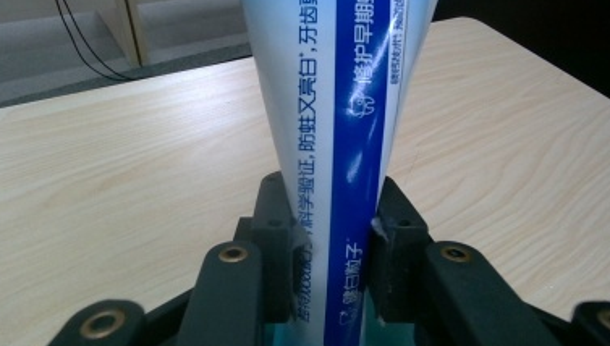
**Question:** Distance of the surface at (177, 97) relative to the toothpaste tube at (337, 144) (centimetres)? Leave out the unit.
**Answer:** 27.3

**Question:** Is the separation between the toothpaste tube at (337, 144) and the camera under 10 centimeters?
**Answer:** Yes.

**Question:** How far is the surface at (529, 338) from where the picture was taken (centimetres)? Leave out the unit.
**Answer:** 5.2

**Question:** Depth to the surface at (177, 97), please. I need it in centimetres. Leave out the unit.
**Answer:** 31.4

